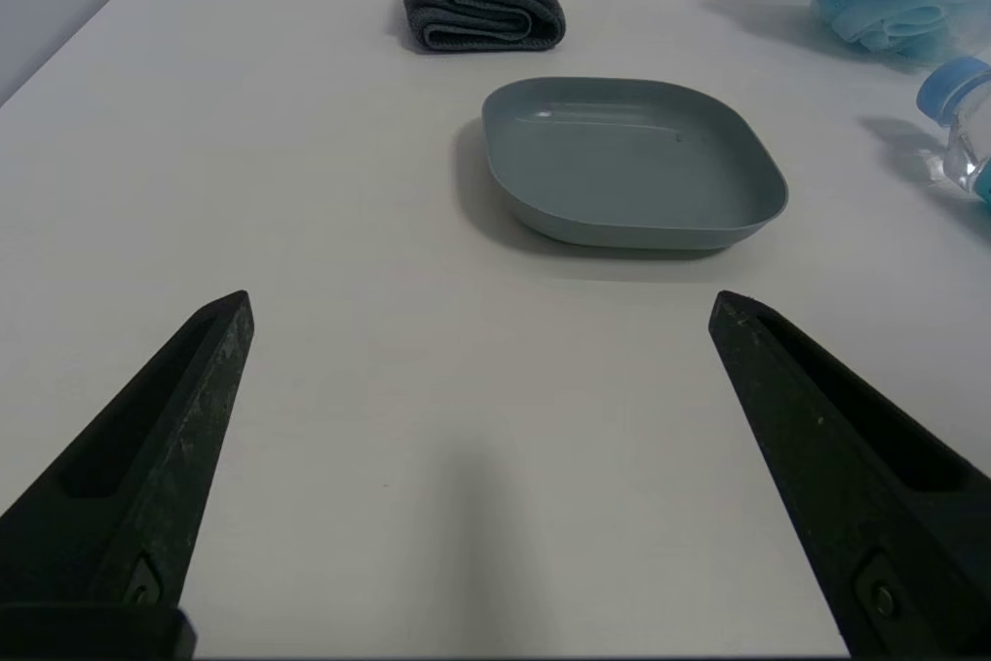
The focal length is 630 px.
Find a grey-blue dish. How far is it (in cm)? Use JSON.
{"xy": [630, 165], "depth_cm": 31.7}
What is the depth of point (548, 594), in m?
0.171
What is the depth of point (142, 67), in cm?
38.8
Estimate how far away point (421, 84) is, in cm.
38.2
